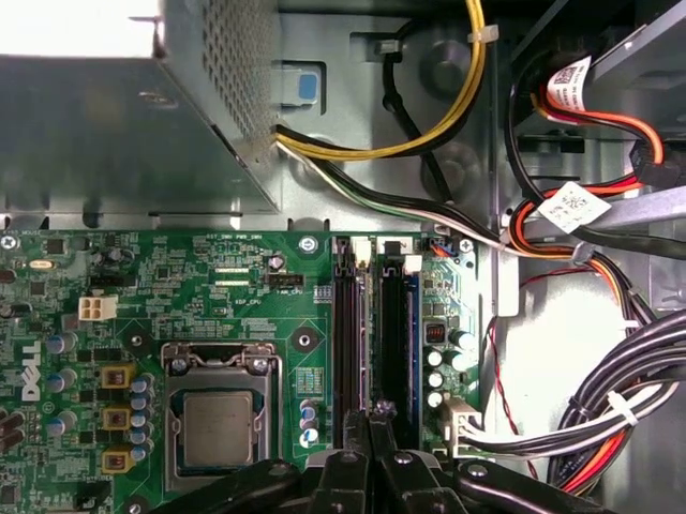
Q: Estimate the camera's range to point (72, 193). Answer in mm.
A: 148 millimetres.
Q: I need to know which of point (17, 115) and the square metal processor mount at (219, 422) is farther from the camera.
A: The square metal processor mount at (219, 422).
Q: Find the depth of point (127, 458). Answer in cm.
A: 18.1 centimetres.
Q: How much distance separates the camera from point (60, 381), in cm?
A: 17.9 centimetres.
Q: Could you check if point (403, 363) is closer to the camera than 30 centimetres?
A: Yes.
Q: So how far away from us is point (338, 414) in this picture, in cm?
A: 18.5 centimetres.
